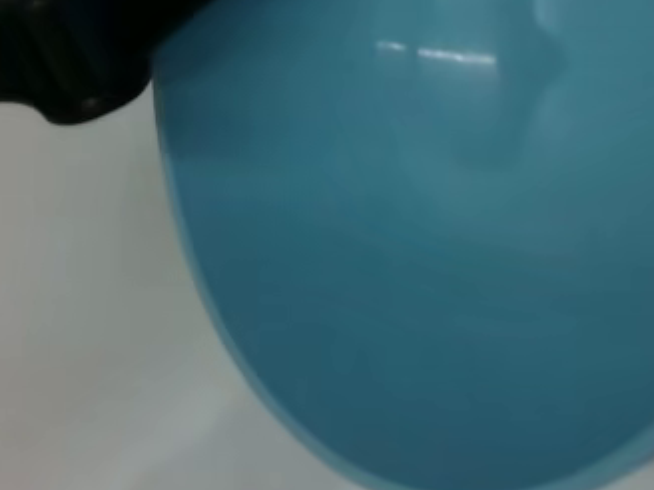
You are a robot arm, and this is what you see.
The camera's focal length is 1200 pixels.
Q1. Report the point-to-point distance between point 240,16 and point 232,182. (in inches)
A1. About 1.7 inches

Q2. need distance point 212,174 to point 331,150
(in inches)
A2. About 1.3 inches

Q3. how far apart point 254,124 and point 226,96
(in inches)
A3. About 0.4 inches

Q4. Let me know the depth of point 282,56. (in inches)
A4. About 12.9 inches

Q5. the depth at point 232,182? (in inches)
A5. About 12.9 inches

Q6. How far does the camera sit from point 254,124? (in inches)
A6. About 12.9 inches

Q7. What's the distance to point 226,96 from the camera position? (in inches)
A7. About 12.8 inches

